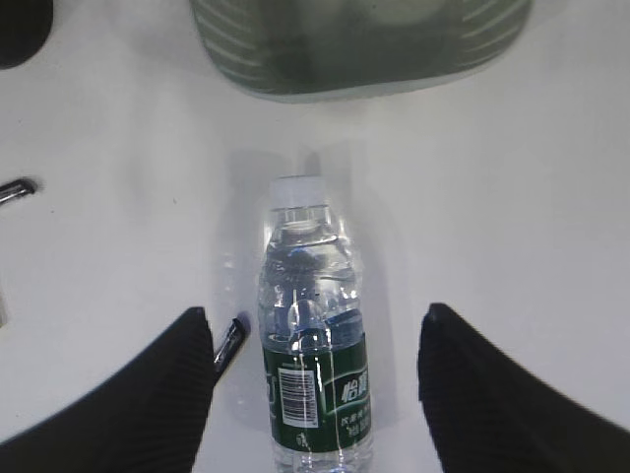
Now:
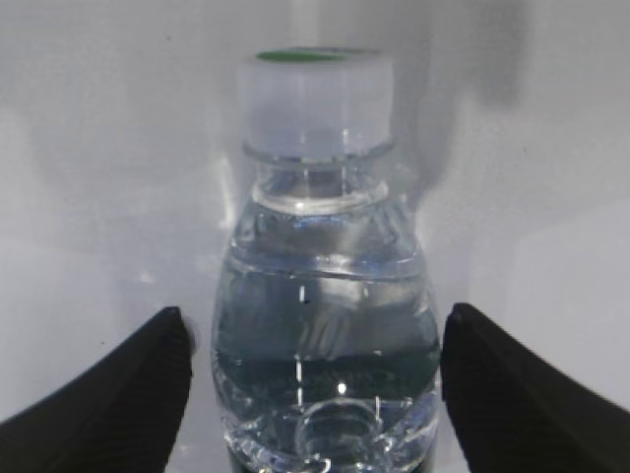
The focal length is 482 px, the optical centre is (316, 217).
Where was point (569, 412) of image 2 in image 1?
on the gripper
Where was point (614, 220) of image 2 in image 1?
[451, 249]
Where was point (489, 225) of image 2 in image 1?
[391, 254]
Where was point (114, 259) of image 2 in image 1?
[217, 278]
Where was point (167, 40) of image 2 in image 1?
[247, 179]
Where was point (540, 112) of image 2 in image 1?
[402, 200]
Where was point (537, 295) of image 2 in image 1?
[425, 293]
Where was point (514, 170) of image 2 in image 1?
[397, 226]
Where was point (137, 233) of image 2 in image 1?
[228, 264]
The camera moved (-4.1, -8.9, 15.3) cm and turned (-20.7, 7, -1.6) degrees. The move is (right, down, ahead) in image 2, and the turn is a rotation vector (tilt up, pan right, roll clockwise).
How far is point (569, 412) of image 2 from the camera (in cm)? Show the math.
Match in image 1: it moves with the camera, so can't triangulate
Estimated depth ≈ 7.3 cm
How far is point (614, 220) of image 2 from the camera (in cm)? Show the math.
Match in image 1: (451, 249)
Lens distortion: small
Without the rotation = (451, 249) rotated by (20.7, -7, 1.6) degrees = (394, 75)
Shift in x = 394 − 614 = -220 px
Pixels from centre = 394 − 316 = 78 px
Depth = (focal length × move right − pixels from centre × move ahead) / shift = (482 × (-4.1) − 78 × 15.3) / (-220) = (-1976.2 − 1193.4) / (-220) = -3169.6 / (-220) = 14.4 cm
